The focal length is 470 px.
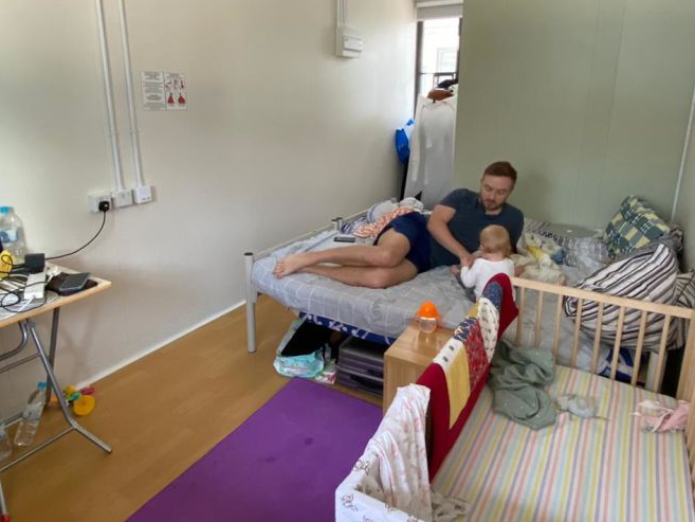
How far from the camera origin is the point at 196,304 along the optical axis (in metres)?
3.05

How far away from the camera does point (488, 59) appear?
3.22 meters

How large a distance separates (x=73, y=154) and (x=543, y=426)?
230 cm

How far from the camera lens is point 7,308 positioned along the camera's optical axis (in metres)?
1.70

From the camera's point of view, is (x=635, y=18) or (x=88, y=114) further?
(x=635, y=18)

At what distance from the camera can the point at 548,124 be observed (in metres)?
3.13

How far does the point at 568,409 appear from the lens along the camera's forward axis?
164 cm

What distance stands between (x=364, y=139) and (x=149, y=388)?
2891 millimetres

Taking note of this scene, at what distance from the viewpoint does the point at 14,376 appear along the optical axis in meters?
2.23

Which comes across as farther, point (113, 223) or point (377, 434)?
point (113, 223)

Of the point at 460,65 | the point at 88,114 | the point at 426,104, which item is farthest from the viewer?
the point at 426,104

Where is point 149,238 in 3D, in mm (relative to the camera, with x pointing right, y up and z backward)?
(-1119, 141, -2653)

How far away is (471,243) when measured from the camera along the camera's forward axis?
8.62ft

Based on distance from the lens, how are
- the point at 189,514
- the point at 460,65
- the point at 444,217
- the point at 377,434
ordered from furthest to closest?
1. the point at 460,65
2. the point at 444,217
3. the point at 189,514
4. the point at 377,434

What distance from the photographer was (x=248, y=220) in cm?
329

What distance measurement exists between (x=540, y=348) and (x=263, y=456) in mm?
1232

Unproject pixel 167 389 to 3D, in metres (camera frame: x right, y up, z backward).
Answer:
(-0.93, -0.64, -2.51)

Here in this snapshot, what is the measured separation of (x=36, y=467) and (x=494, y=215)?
8.04ft

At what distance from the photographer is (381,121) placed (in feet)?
15.1

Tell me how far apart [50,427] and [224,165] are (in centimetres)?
166

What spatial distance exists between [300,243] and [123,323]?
108 centimetres

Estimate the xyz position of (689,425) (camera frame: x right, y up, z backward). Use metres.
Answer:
(1.07, -0.50, -1.52)
